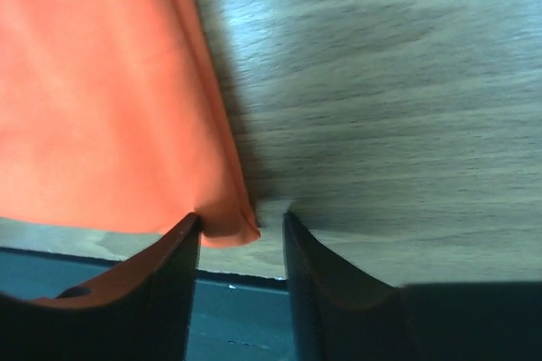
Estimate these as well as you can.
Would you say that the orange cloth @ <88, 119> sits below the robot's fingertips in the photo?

no

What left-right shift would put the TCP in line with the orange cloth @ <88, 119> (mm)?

left by 59 mm

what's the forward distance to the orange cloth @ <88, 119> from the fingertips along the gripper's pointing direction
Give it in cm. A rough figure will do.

3 cm

